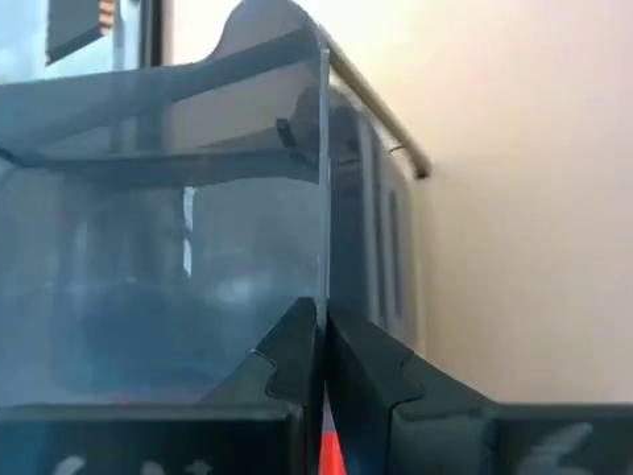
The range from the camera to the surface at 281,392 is 6 centimeters.
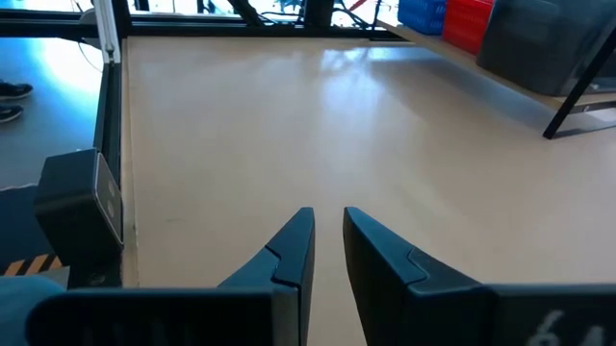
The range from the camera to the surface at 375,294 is 8 centimeters.
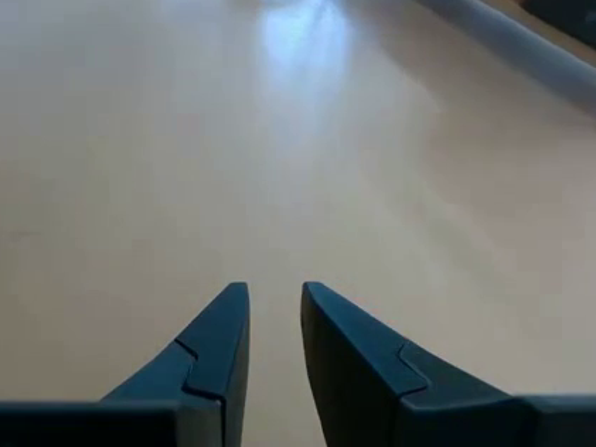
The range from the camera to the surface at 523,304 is 22 centimeters.
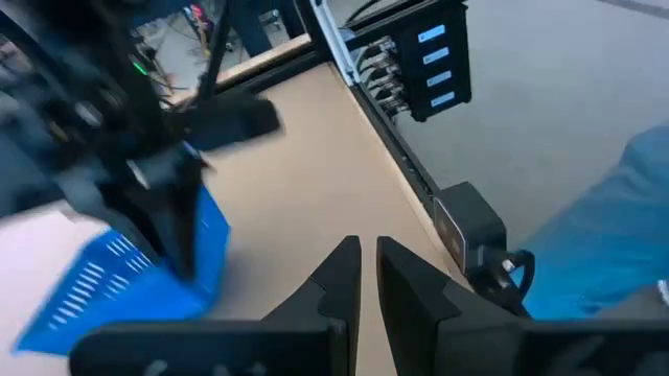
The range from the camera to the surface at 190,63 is 331 centimeters.
